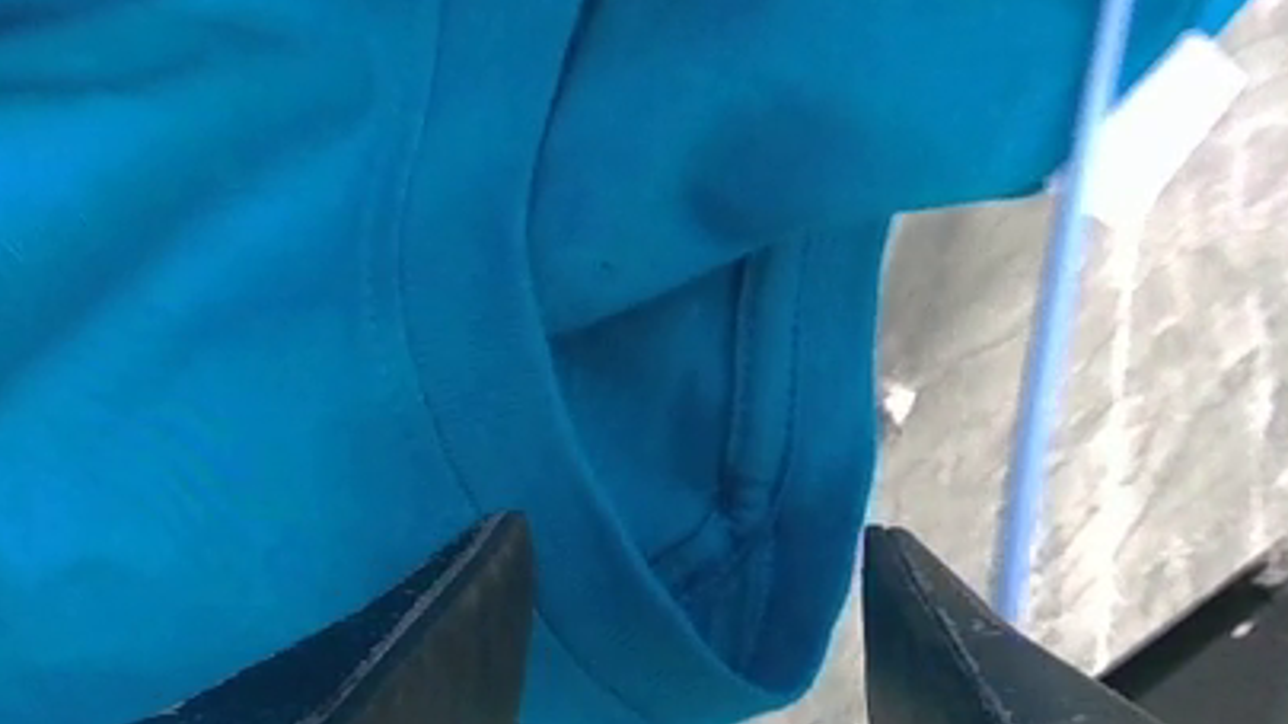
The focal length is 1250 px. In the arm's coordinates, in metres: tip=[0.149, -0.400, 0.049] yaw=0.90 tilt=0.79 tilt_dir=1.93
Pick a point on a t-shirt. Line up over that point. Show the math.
T-shirt: pixel (349, 87)
Where the gripper would land: (620, 492)
Gap right in the picture ≈ -0.033 m
Gap up in the picture ≈ 0.053 m
Picture right, in the arm's axes = (cos(yaw), sin(yaw)) = (cos(0.90), sin(0.90)) = (0.622, 0.783)
Picture up, in the arm's axes = (-sin(yaw), cos(yaw)) = (-0.783, 0.622)
Move = gap right × picture right + gap up × picture up = -0.033 × (0.622, 0.783) + 0.053 × (-0.783, 0.622) = (-0.062, 0.007) m
Target = tip + move = (0.149, -0.400) + (-0.062, 0.007) = (0.087, -0.393) m
Distance to move = √((-0.062)² + 0.007²) = 0.062 m
Lined up to begin with (within 0.02 m)? 0.062 ≥ 0.02, so no
